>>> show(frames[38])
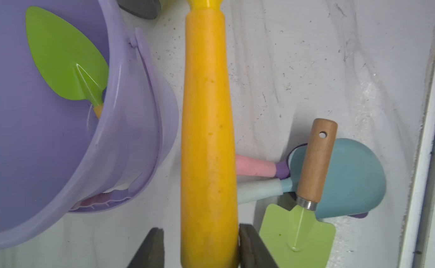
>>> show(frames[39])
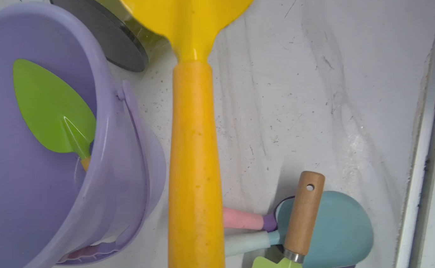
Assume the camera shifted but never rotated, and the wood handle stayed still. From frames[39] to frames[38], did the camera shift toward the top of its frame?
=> no
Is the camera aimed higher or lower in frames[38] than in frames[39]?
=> lower
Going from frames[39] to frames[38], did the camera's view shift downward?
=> yes
